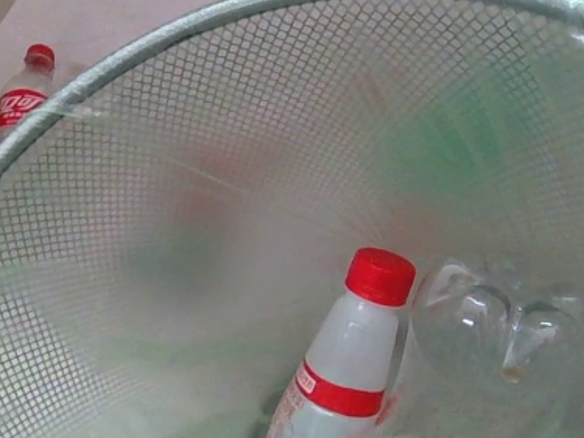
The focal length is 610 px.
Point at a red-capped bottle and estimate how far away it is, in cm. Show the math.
Position in the image: (327, 424)
Edges: (278, 406), (361, 437)
Apparent size = √((361 - 278)² + (437 - 406)²) = 89 px
Physical size ≈ 4.4 cm
Distance = focal length × physical size / apparent size = 610 × 4.4 / 89 = 30.2 cm
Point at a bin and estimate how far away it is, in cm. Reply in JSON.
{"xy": [211, 27], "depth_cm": 20.4}
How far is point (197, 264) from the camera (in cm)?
28.3
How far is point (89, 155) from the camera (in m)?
0.228
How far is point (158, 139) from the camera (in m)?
0.234
